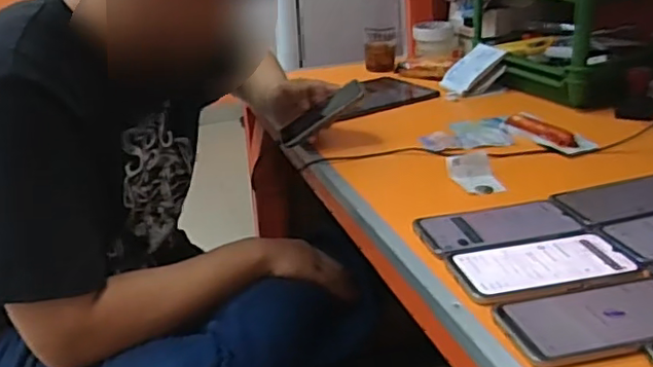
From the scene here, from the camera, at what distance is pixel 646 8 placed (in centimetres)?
118.9

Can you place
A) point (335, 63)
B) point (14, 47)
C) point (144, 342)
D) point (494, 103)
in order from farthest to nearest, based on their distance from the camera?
point (335, 63) > point (494, 103) > point (144, 342) > point (14, 47)

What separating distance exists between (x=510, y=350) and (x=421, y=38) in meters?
1.017

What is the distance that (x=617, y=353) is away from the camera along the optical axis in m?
0.509

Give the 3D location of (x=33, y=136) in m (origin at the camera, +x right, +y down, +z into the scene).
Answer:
(-0.322, -0.052, 0.683)

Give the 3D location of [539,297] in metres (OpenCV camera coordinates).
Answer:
(0.190, 0.102, 0.573)

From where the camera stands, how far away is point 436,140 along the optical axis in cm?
94.9

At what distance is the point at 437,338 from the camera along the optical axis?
0.589 m

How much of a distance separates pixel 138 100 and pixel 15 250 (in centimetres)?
27.4

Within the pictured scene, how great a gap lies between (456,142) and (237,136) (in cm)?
57.1

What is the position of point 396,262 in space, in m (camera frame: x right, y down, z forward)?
(0.073, 0.083, 0.663)

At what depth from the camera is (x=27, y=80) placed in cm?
66.7

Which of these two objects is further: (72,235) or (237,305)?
(237,305)

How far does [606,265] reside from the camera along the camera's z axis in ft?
2.000

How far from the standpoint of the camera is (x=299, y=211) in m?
1.368

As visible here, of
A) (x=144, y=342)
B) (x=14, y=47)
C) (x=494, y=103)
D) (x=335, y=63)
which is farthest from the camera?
(x=335, y=63)

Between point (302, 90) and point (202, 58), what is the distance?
161 mm

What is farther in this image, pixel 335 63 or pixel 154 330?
pixel 335 63

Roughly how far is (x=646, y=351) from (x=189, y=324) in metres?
0.504

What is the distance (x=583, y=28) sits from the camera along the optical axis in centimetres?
100.6

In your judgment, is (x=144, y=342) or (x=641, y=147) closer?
(x=144, y=342)

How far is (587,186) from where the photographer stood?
831 millimetres

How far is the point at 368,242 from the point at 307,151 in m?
0.261
